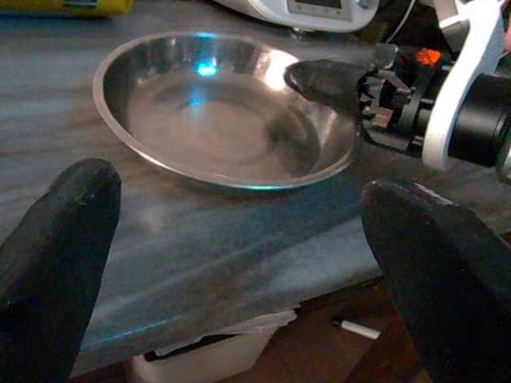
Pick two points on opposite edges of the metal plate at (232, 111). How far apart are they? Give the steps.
True span ≈ 17.0 cm
Edge pixels: (96, 73), (354, 146)
Span in the image = √((354 − 96)² + (146 − 73)²) = 268 px
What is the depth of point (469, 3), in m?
0.206
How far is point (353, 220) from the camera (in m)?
0.223
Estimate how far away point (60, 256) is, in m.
0.067
